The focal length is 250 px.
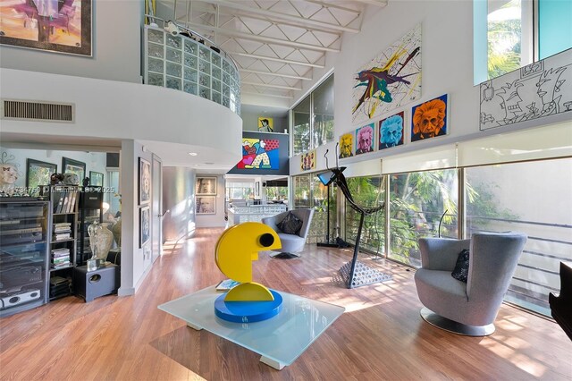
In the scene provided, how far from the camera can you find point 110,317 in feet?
9.37

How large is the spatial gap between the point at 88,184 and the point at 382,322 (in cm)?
457

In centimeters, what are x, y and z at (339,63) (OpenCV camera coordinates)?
(147, -349, 688)

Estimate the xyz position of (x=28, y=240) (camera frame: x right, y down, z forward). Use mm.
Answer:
(-3274, 630, 3168)

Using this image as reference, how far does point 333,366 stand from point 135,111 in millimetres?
3778

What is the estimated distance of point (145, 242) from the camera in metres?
4.23

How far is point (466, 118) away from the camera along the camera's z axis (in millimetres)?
3451

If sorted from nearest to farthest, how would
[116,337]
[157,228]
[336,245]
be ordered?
[116,337] → [157,228] → [336,245]

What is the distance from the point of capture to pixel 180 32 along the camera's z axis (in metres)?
3.85

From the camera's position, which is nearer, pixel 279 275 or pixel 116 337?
pixel 116 337

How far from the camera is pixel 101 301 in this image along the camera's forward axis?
3289 millimetres

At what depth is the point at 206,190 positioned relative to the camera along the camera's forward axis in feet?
33.2

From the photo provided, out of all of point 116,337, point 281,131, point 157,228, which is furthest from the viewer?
point 281,131

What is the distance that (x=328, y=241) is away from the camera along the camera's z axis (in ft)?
22.2

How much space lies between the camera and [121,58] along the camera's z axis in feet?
11.4

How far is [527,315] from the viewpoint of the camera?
9.38 feet

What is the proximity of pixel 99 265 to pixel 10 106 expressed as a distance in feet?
7.31

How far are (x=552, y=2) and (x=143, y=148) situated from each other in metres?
5.81

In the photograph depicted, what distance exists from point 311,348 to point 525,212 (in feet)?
10.4

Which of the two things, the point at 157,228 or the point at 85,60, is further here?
the point at 157,228

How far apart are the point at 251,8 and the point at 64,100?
3.77m

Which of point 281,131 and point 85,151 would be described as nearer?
point 85,151

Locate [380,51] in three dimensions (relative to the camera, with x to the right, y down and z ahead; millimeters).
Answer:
(1971, -2904, 5215)
